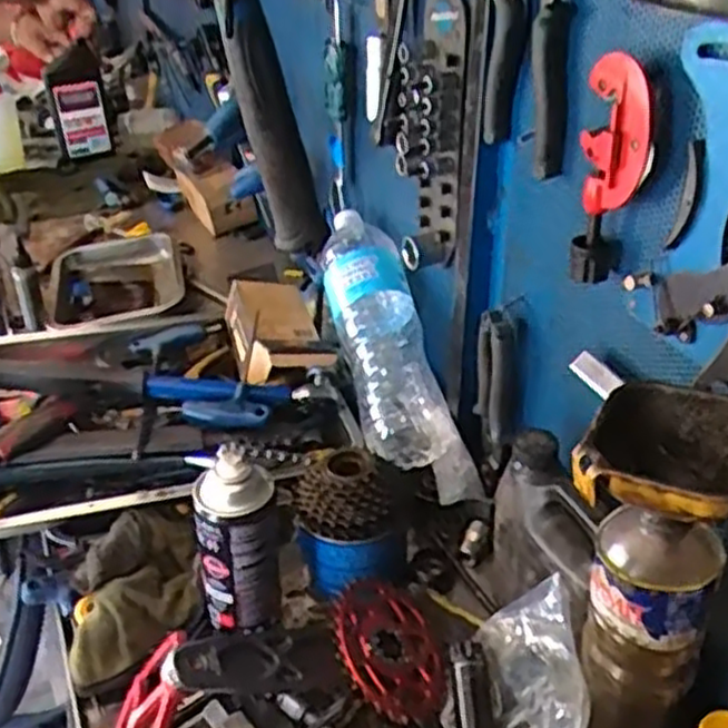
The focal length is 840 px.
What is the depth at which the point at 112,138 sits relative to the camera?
1961 millimetres

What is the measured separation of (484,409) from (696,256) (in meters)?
0.318

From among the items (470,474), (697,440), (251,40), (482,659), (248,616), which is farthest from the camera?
(470,474)

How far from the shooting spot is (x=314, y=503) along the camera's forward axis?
2.384ft

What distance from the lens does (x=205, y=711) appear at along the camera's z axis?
663 mm

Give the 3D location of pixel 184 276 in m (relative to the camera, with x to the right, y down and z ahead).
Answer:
(-0.285, -0.138, 1.343)

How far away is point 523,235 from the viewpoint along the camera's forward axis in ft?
2.367

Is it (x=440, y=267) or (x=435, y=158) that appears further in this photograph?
(x=440, y=267)

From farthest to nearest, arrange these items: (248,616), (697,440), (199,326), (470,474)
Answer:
1. (199,326)
2. (470,474)
3. (248,616)
4. (697,440)

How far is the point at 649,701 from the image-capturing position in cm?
55.8

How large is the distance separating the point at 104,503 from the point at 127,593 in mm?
96

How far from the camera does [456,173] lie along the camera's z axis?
2.589 ft

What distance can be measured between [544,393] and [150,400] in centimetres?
39.3

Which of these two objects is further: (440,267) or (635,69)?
(440,267)

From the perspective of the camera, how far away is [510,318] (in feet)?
2.423

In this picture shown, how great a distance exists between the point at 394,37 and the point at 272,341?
13.06 inches

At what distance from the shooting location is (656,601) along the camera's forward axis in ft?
1.620

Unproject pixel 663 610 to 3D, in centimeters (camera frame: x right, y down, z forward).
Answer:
(17.7, 14.5, 49.4)

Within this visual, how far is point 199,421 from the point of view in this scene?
33.19 inches

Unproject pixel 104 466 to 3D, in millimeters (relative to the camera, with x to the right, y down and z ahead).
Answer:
(-245, 97, 800)

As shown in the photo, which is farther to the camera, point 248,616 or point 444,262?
point 444,262

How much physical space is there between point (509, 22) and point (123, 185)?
1.193 m

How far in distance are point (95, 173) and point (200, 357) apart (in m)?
0.900
